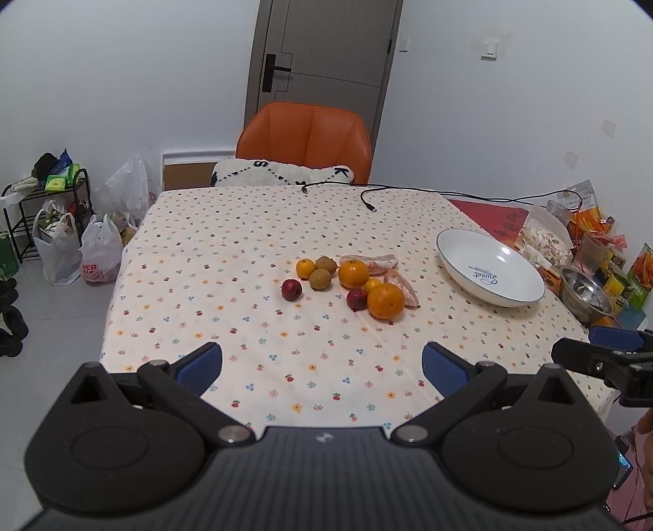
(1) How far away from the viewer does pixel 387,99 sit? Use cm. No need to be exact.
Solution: Roughly 170 cm from the viewpoint.
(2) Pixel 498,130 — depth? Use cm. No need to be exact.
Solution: 101 cm from the camera.
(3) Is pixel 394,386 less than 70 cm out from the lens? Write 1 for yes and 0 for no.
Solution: 1
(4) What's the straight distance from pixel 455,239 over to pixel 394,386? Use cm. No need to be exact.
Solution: Roughly 33 cm in a straight line.
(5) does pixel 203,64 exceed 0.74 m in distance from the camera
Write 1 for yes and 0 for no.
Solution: 1
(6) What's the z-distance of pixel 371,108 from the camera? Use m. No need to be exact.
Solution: I'd estimate 1.77 m.
